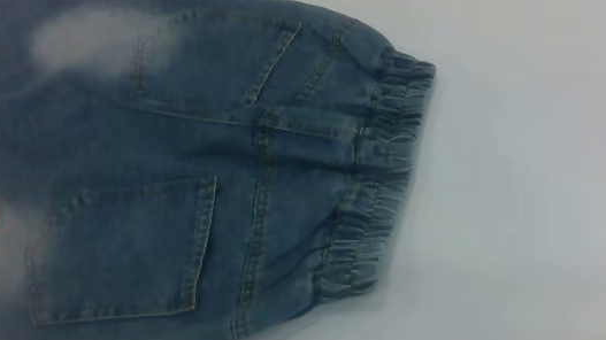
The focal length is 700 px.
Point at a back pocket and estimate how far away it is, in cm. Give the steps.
Position in the image: (121, 254)
Edge pixels: (26, 261), (206, 244)
Span in the image = sqrt((206 - 26)^2 + (261 - 244)^2) = 181 px
Physical span: about 13.4 cm
Depth = focal length * physical span / span in the image = 700 * 13.4 / 181 = 51.8 cm
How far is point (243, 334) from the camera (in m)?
0.46
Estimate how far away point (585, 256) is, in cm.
46.0
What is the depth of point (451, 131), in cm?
53.1
